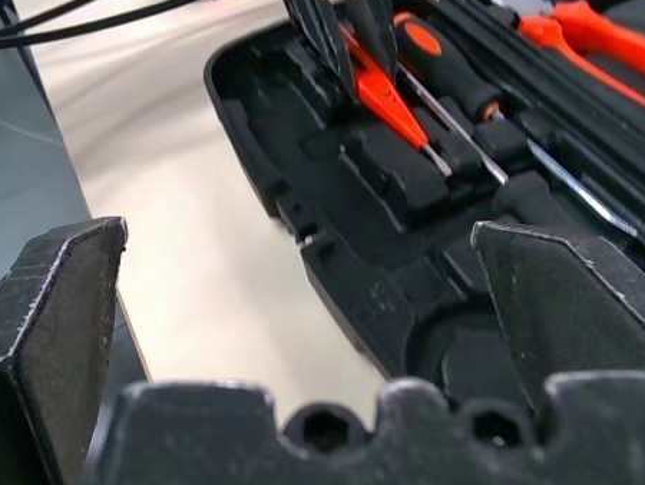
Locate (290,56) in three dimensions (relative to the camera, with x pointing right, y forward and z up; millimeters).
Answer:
(-17, 301, 100)

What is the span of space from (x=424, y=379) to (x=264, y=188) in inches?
4.00

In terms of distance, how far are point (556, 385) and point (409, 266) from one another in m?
0.177

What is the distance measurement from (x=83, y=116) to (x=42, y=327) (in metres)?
0.289

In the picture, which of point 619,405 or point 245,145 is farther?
point 245,145

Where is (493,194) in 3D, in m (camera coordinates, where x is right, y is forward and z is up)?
(0.075, 0.259, 0.022)

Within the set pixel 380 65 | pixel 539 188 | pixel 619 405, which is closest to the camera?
pixel 619 405

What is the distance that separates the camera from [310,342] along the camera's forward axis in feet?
0.757

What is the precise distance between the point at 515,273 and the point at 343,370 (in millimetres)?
140

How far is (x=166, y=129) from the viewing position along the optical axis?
307mm

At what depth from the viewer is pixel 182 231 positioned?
0.265 m

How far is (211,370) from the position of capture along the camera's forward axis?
225 millimetres

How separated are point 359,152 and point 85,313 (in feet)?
0.665

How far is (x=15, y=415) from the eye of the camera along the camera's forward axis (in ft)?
0.192

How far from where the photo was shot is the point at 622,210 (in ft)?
0.803

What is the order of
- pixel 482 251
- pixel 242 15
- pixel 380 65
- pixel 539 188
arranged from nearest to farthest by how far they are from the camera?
pixel 482 251, pixel 539 188, pixel 380 65, pixel 242 15

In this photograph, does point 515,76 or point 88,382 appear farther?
point 515,76

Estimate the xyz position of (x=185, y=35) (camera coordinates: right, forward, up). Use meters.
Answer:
(-0.089, 0.357, 0.135)

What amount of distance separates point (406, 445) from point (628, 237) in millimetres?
218

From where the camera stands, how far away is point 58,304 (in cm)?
6.6

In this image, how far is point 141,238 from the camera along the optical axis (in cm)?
26.3

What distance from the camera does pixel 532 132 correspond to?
264 mm

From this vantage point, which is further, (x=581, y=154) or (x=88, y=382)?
(x=581, y=154)
